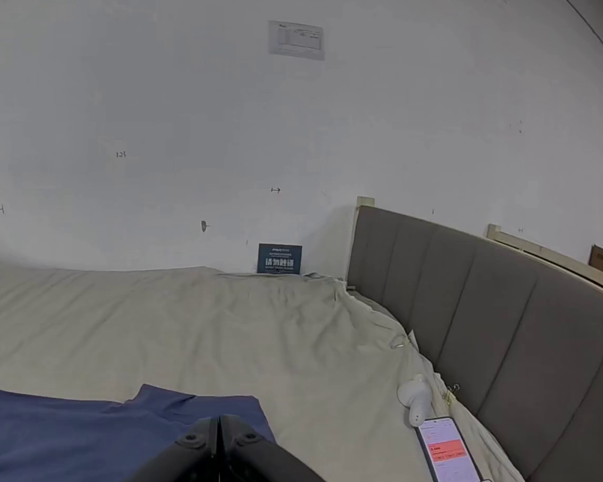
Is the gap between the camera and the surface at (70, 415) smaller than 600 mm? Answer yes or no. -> Yes.
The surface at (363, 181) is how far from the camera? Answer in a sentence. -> The distance between the camera and the surface at (363, 181) comes out to 1224 mm.
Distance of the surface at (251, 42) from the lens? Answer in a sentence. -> The picture puts the surface at (251, 42) at a depth of 1015 mm.
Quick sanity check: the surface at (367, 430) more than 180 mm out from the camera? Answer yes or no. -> Yes.
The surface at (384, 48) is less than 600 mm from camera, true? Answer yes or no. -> No.
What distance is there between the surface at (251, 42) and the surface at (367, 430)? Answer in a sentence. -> The Euclidean distance from the surface at (251, 42) to the surface at (367, 430) measures 1266 mm.
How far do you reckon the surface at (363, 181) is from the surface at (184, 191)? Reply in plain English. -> Straight-line distance, the surface at (363, 181) to the surface at (184, 191): 712 mm.
